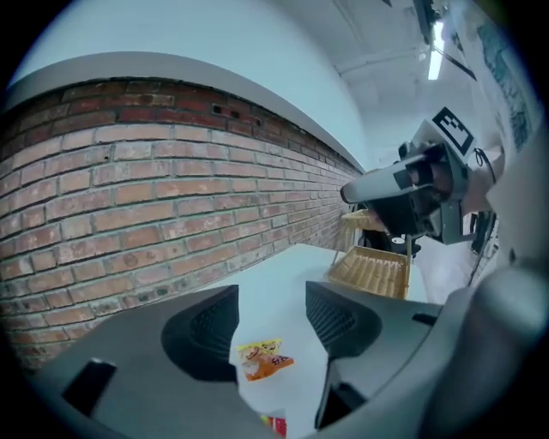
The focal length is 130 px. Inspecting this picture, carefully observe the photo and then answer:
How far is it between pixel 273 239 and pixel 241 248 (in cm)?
17.2

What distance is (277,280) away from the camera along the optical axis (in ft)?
1.376

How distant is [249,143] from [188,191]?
1.000 feet

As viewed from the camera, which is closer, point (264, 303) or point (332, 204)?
point (264, 303)

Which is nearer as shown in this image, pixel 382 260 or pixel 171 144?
pixel 171 144

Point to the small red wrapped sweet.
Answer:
(274, 423)

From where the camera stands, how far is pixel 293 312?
0.928 ft

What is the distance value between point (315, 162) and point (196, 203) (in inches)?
31.82

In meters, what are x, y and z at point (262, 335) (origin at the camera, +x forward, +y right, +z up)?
(0.224, -0.021, -0.247)

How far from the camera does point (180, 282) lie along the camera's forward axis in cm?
33.3

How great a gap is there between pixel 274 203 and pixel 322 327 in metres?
0.552

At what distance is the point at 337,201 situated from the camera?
121.3 cm

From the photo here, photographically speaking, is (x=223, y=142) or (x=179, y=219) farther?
(x=223, y=142)

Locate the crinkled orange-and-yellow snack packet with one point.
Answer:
(263, 358)

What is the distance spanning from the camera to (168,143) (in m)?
0.282

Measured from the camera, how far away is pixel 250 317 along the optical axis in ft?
0.898

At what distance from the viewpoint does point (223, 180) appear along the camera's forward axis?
419 millimetres

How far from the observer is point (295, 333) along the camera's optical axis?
224 mm

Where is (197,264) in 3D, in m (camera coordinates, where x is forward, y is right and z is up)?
(0.373, -0.242, -0.141)
